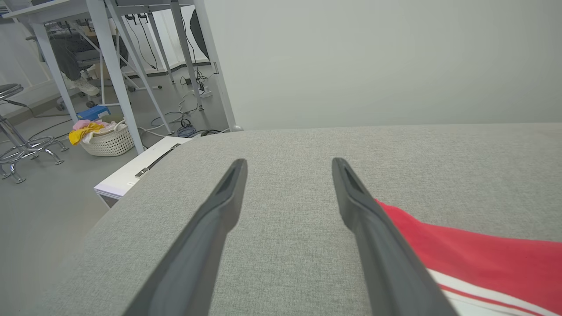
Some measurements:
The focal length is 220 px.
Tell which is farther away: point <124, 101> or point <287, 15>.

point <124, 101>

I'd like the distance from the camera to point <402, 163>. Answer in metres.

0.296 m

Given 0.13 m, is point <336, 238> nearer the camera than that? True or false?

false

